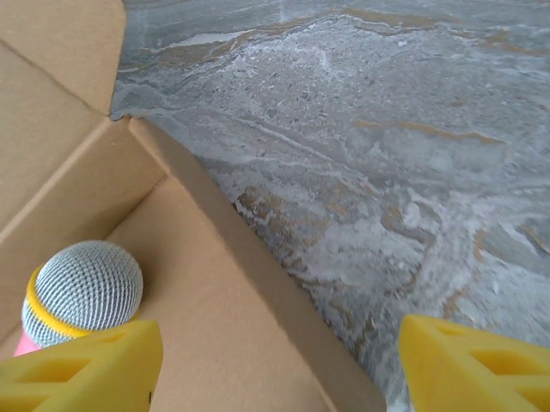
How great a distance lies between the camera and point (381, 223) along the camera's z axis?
158mm

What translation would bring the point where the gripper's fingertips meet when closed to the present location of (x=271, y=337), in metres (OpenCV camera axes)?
(-0.003, 0.030, 0.074)

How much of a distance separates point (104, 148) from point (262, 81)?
0.298 feet

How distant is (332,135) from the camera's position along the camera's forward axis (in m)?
0.171

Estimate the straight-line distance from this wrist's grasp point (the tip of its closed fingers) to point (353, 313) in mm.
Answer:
74

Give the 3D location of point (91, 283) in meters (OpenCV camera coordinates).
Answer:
(-0.084, 0.035, 0.152)

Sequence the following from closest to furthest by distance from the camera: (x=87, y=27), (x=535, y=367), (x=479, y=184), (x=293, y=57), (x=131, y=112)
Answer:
(x=535, y=367) < (x=87, y=27) < (x=479, y=184) < (x=293, y=57) < (x=131, y=112)

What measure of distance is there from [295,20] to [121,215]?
152 mm

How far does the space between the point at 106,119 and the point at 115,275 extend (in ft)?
0.239

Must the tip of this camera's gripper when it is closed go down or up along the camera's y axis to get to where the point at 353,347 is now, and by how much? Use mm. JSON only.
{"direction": "down", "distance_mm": 30}

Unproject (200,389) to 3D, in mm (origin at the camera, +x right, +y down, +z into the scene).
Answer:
(-40, 96, 175)

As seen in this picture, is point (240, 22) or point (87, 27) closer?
point (87, 27)

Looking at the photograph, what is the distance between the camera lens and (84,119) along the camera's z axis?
0.487ft

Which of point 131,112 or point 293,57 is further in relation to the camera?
point 131,112

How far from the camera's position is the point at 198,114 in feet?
0.654

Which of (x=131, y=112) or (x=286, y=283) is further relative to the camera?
(x=131, y=112)

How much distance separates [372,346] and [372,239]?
49 mm

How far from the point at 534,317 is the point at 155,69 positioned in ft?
0.785

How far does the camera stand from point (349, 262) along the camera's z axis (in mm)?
160

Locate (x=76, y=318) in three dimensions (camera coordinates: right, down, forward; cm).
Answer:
(-8.9, 5.0, 14.8)

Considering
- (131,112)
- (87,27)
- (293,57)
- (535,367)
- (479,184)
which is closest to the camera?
(535,367)

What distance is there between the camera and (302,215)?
171mm

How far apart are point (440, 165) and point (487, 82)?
0.142ft

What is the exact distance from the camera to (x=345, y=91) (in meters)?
0.173

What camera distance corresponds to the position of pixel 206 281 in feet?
0.598

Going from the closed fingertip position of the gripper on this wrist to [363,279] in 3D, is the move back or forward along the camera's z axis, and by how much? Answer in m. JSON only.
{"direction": "forward", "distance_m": 0.064}

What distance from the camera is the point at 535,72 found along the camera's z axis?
0.479ft
